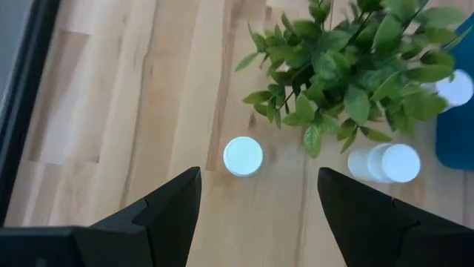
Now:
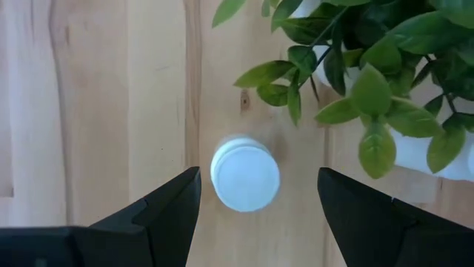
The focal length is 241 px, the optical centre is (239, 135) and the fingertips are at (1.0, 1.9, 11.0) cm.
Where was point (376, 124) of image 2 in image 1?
[312, 127]
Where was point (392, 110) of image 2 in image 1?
[319, 121]
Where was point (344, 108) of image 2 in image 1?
[295, 117]
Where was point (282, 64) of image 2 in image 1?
[266, 93]
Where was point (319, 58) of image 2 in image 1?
[288, 92]
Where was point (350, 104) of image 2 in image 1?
[298, 115]
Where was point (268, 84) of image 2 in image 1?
[259, 103]
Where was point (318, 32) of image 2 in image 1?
[289, 79]
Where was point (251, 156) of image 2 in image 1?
[247, 143]
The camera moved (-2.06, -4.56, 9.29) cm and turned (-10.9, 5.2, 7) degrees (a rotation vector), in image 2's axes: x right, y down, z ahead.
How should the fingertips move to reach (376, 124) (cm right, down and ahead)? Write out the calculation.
Same point in image 1: (312, 127)
Lens distortion: small
Corrected for the turn = (312, 127) rotated by (10.9, -5.2, -7) degrees = (286, 73)
Disparity in x = 286 − 376 = -90 px
Pixels from centre = 286 − 239 = 47 px
Depth = (focal length × move right − pixels from centre × move ahead) / disparity = (241 × (-2.06) − 47 × 9.29) / (-90) = (-496.46 − 436.63) / (-90) = -933.09 / (-90) = 10.4 cm
Right of the camera = (x − centre x) × depth / focal length = (376 − 239) × 10.4 / 241 = 5.9 cm
Down from the camera = (y − centre y) × depth / focal length = (124 − 135) × 10.4 / 241 = -0.5 cm
From the fingertips = (right, down, depth) − fingertips = (5.9, -0.5, 10.4) − (1.0, 1.9, 11.0) = (4.9, -2.4, -0.6) cm
Between the fingers? no
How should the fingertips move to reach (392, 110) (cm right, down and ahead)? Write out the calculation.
Same point in image 1: (319, 121)
Lens distortion: small
Corrected for the turn = (319, 121) rotated by (10.9, -5.2, -7) degrees = (292, 66)
Disparity in x = 292 − 392 = -100 px
Pixels from centre = 292 − 239 = 53 px
Depth = (focal length × move right − pixels from centre × move ahead) / disparity = (241 × (-2.06) − 53 × 9.29) / (-100) = (-496.46 − 492.37) / (-100) = -988.83 / (-100) = 9.9 cm
Right of the camera = (x − centre x) × depth / focal length = (392 − 239) × 9.9 / 241 = 6.3 cm
Down from the camera = (y − centre y) × depth / focal length = (110 − 135) × 9.9 / 241 = -1.0 cm
From the fingertips = (right, down, depth) − fingertips = (6.3, -1.0, 9.9) − (1.0, 1.9, 11.0) = (5.3, -2.9, -1.1) cm
Between the fingers? no
